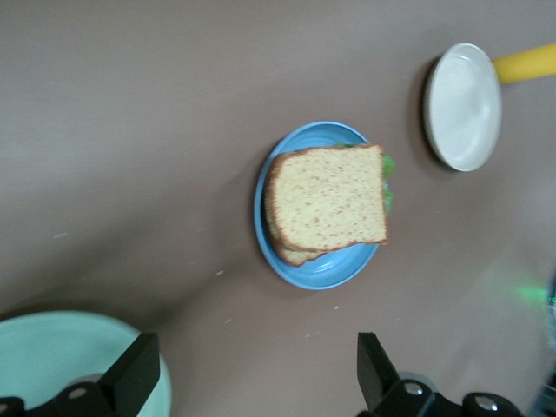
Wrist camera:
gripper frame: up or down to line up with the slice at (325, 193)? Up.
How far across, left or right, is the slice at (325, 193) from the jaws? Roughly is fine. Right: 6 cm.
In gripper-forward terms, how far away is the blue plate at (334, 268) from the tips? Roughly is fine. 27 cm.
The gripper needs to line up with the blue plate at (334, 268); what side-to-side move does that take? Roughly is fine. Right: 8 cm.
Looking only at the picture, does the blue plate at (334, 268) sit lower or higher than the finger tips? Higher.
